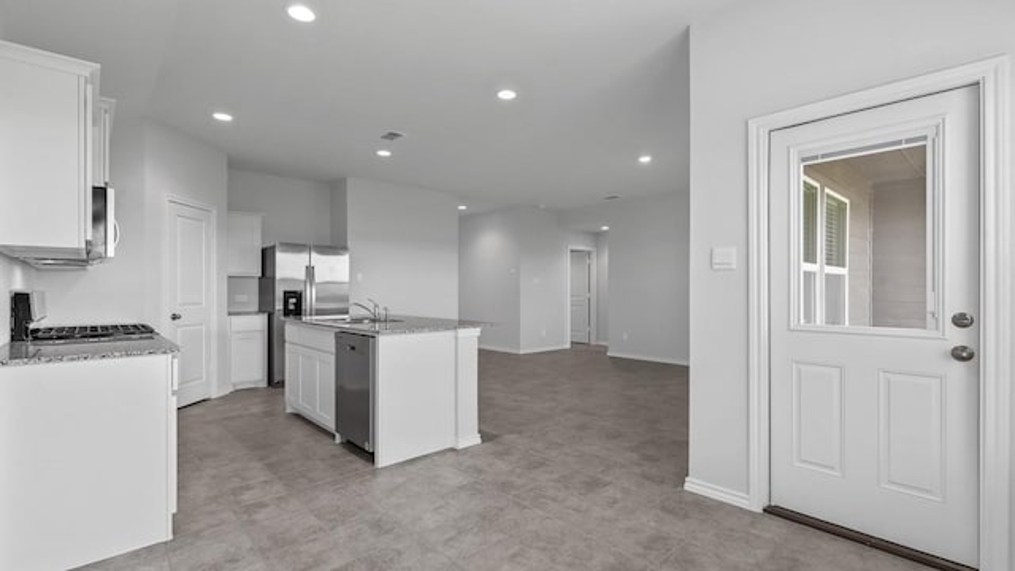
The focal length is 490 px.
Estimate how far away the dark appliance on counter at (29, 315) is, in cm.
262.5
